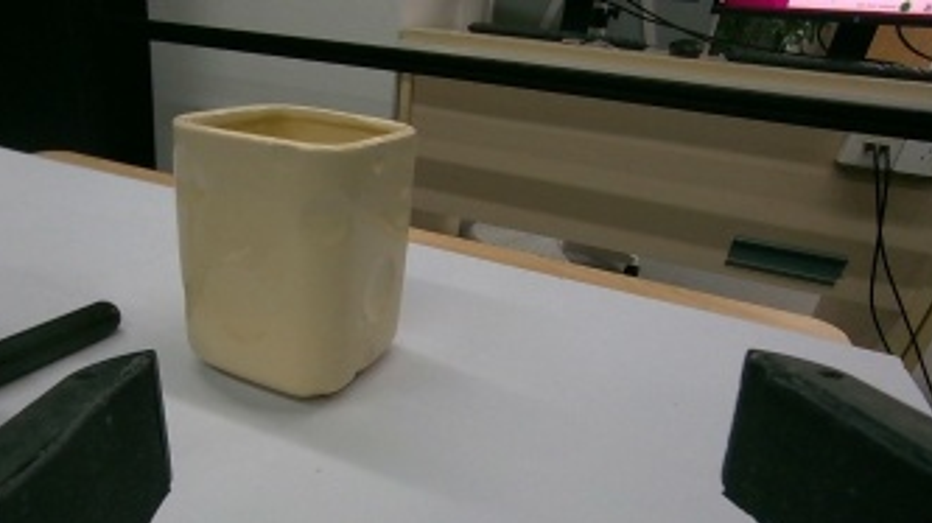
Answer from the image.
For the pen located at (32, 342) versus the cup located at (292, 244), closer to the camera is the cup.
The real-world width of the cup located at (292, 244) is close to 9 cm.
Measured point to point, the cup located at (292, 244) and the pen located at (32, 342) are 13 cm apart.
